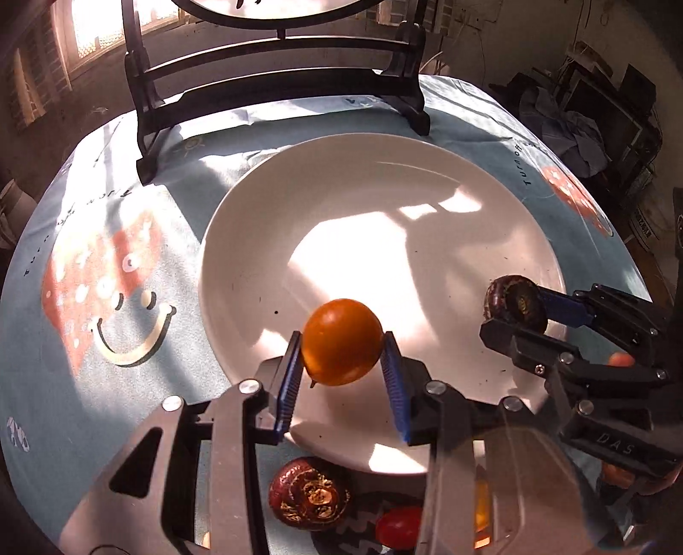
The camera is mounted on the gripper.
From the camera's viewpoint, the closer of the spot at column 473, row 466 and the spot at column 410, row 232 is the spot at column 473, row 466.
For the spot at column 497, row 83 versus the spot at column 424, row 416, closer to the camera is the spot at column 424, row 416.
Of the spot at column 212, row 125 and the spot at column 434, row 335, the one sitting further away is the spot at column 212, row 125.
